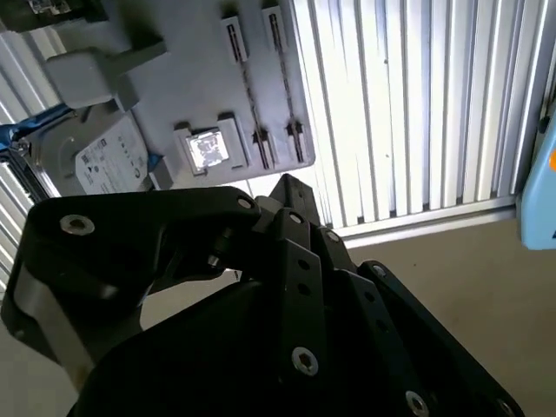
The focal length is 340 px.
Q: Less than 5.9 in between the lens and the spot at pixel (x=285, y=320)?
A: yes
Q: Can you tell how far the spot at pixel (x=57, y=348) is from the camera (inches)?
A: 2.6
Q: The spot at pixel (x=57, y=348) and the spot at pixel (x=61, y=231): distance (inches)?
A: 0.9
